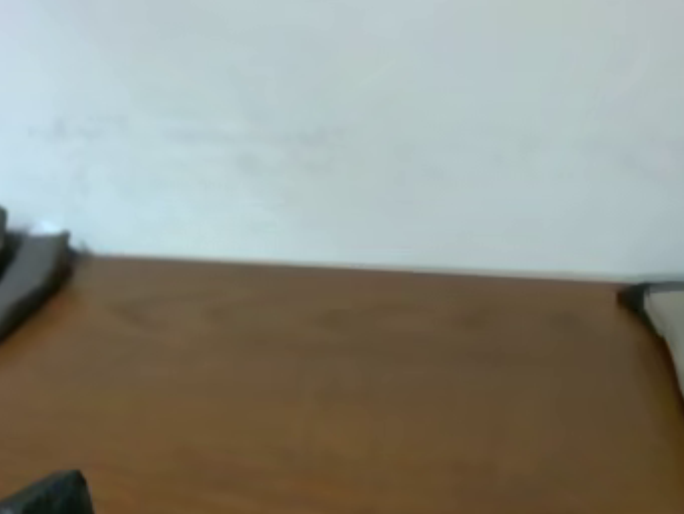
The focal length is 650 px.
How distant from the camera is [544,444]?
0.46m

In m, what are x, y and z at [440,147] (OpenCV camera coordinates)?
(0.094, -0.102, 0.610)

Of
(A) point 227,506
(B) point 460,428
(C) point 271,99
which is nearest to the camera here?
(A) point 227,506

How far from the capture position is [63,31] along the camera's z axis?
0.63 m

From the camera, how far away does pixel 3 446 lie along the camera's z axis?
1.605 ft

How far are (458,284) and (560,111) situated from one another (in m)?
0.20

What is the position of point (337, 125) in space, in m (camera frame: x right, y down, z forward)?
(-0.002, -0.123, 0.620)

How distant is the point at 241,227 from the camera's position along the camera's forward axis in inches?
27.26

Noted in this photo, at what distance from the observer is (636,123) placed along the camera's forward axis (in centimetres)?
56.3

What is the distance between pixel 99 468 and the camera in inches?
18.27

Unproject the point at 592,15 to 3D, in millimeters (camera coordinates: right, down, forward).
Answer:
(210, -202, 532)

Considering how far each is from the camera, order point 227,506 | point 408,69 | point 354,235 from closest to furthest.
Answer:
point 227,506
point 408,69
point 354,235

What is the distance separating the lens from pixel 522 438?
0.46m

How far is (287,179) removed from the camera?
65.6 cm

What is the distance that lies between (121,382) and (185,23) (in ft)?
1.05

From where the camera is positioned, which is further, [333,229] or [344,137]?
[333,229]

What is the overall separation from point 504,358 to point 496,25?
0.934 ft

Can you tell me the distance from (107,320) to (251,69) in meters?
0.27

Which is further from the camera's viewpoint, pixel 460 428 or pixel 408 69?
pixel 408 69

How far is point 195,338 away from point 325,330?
117 millimetres

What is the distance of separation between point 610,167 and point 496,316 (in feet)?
0.57

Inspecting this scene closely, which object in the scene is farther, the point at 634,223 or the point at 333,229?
the point at 333,229

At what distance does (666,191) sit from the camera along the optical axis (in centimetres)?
58.5
